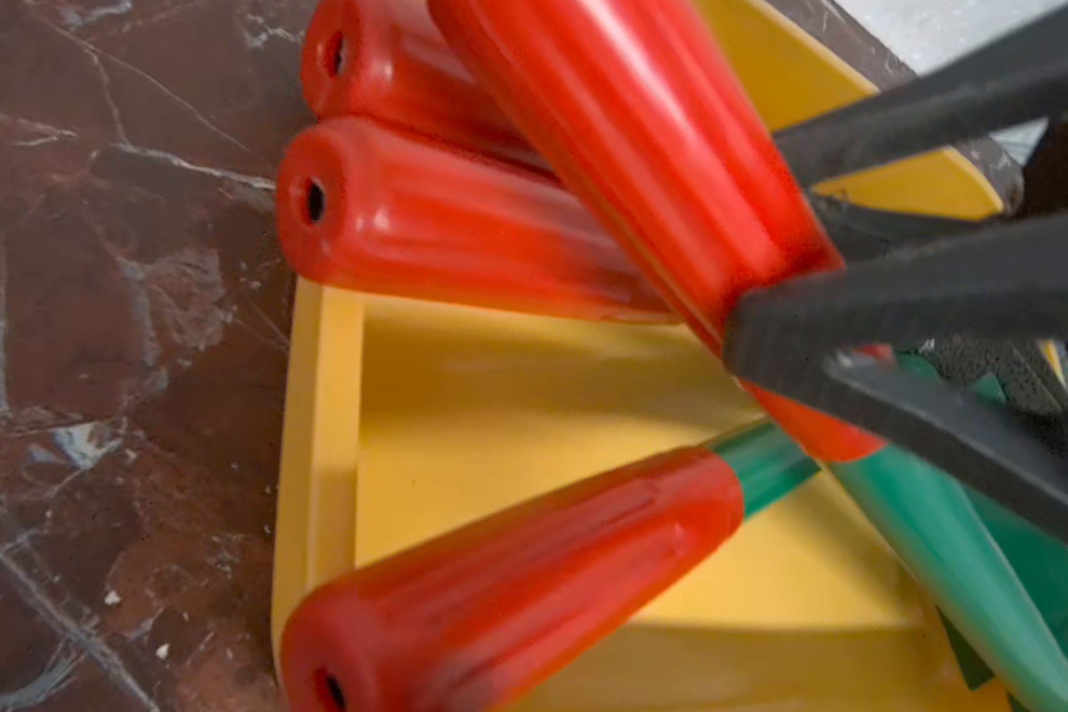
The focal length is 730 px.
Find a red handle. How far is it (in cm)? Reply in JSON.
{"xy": [566, 17], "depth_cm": 8.1}
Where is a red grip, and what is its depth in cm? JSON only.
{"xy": [452, 624], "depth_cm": 9.9}
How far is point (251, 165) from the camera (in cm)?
20.7
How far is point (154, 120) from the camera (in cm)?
19.4
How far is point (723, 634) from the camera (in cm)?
25.9
